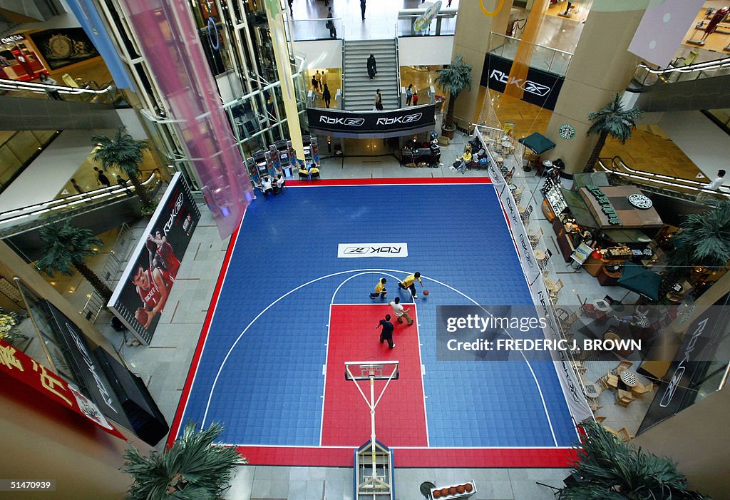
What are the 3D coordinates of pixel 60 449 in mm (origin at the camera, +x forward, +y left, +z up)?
(6098, 5013, -3283)

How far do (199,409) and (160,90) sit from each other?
35.8 ft

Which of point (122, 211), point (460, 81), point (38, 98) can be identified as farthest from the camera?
point (460, 81)

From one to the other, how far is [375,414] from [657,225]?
12.8m

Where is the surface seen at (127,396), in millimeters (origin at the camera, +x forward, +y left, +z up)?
(9992, 6389, -3958)

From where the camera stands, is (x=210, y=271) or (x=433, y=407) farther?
(x=210, y=271)

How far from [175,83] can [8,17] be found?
1246 cm

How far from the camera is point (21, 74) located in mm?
19469

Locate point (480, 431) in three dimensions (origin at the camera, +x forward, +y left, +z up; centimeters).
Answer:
(1117, -347, -548)

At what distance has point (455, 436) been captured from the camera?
11078mm

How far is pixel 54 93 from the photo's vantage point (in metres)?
14.0

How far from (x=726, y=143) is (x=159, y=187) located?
24557 millimetres

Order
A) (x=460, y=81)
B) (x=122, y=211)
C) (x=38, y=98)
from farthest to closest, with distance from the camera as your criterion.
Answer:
1. (x=460, y=81)
2. (x=122, y=211)
3. (x=38, y=98)

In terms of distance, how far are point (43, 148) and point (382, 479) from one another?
19196 mm

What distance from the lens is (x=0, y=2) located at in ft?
53.1

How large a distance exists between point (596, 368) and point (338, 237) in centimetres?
1086

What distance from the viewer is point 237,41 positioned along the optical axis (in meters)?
16.2

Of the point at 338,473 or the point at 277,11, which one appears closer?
the point at 338,473

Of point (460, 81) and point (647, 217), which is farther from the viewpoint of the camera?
point (460, 81)

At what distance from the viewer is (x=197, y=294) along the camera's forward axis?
48.5 ft

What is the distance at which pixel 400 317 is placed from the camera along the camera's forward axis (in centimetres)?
1352

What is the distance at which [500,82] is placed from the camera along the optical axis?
18625 mm

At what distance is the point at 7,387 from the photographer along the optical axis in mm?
5453
